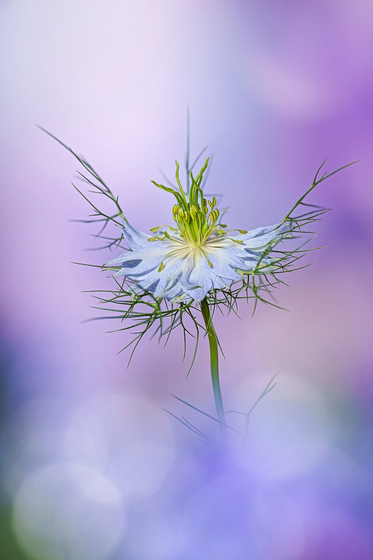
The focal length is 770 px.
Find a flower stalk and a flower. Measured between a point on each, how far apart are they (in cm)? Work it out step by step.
Flower stalk: pixel (214, 368), depth ≈ 17.0 cm
Flower: pixel (193, 249), depth ≈ 18.0 cm
Offset in the image plane ≈ 2.7 cm
Depth offset = 18.0 − 17.0 = 1.0 cm
Distance = √(offset in the image plane² + depth offset²) = √(2.7² + 1.0²) = 2.9 cm
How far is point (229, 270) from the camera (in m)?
0.166
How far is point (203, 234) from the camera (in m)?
0.181
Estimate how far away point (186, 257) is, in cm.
17.7
